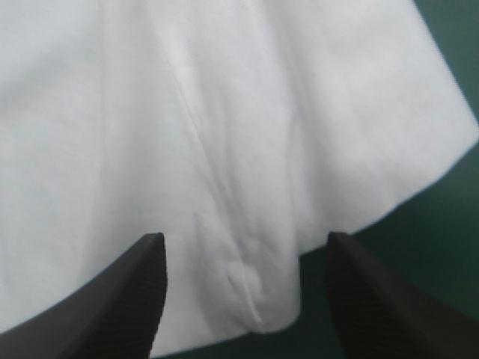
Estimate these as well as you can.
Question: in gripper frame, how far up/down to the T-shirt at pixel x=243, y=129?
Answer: up 3.8 cm

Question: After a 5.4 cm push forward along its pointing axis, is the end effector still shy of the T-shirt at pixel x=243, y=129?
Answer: no

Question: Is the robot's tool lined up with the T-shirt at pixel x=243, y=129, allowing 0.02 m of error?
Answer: no

